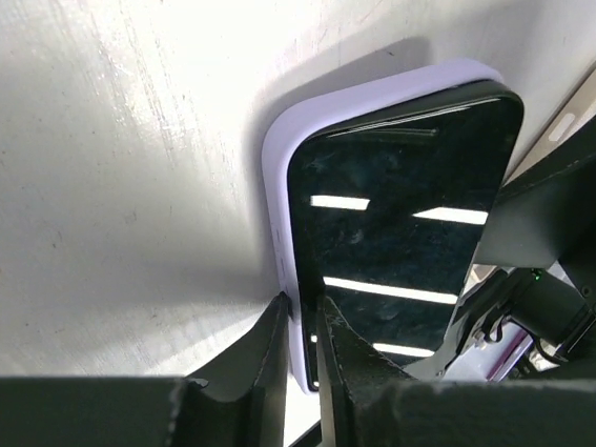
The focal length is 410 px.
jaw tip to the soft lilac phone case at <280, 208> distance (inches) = 1.9
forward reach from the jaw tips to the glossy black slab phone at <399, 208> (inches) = 0.3
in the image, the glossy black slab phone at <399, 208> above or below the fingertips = above
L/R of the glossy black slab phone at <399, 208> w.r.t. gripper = right
